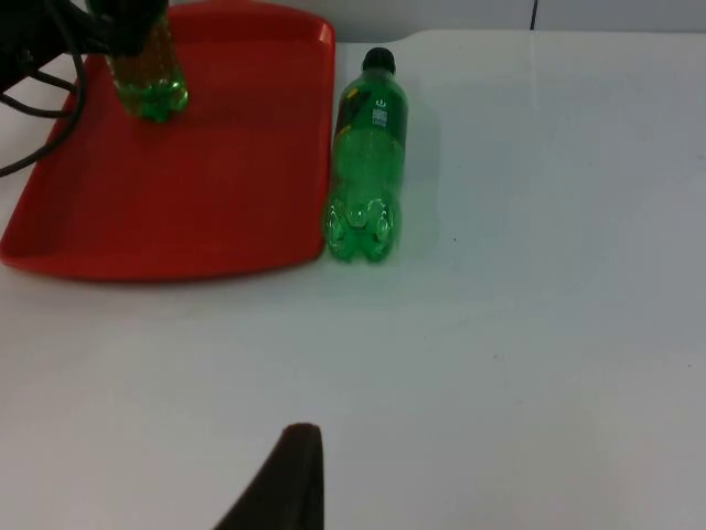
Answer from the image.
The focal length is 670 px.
> What's the distance to pixel <158, 81> from the camera position? (in m)
0.613 metres
> What's the distance to the tray seen at <189, 199> from the camera position? (in m)
0.571 metres
> What's the distance to pixel <110, 103> from the camera position? (in m)
0.666 metres
